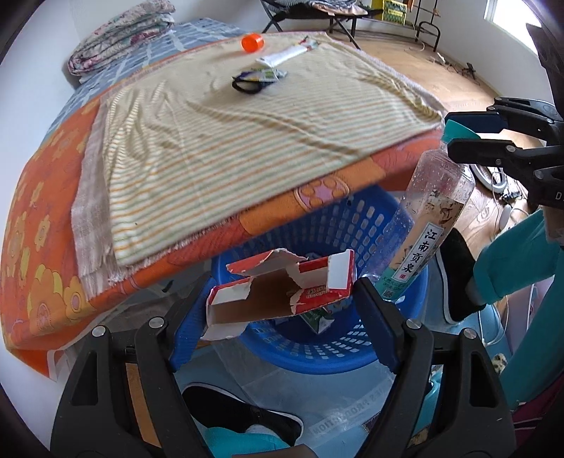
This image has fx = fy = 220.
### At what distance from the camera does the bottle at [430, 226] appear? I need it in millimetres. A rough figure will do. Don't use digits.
one hundred thirty-two millimetres

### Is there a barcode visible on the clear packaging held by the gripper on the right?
Yes, there is

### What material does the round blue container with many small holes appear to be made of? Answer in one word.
Plastic

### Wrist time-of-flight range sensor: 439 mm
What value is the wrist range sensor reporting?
The wrist range sensor is reporting 439 mm.

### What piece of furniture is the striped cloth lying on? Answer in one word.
Bed

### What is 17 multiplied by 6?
It is 102

